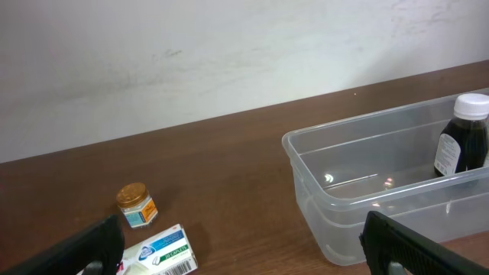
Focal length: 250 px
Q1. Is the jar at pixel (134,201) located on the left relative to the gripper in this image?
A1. Yes.

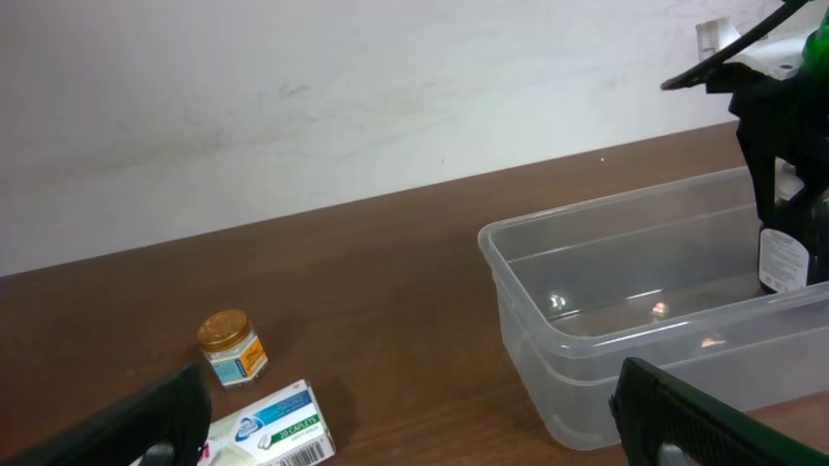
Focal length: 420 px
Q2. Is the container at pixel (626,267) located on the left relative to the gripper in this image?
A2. No.

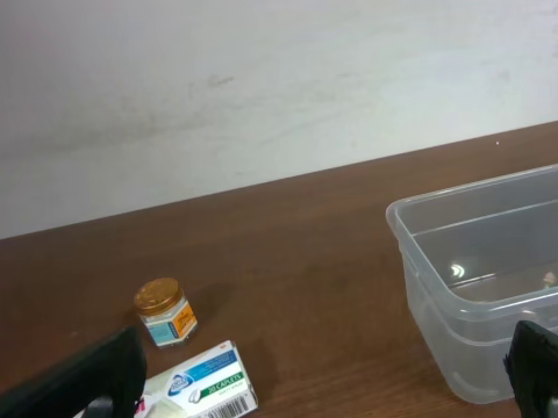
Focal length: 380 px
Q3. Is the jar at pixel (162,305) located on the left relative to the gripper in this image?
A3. Yes.

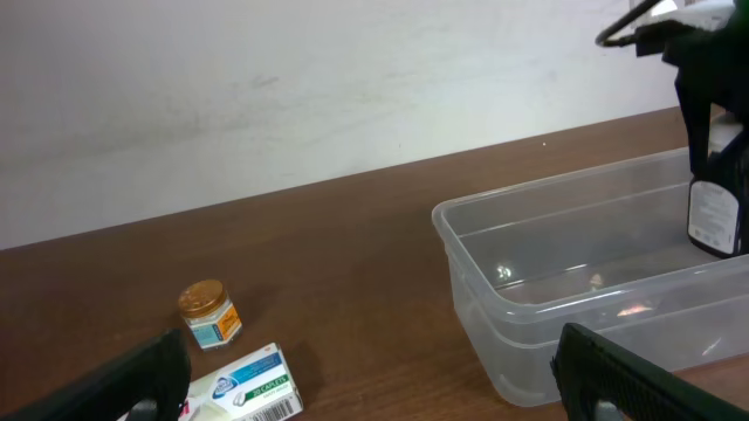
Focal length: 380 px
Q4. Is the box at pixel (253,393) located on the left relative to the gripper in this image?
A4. Yes.

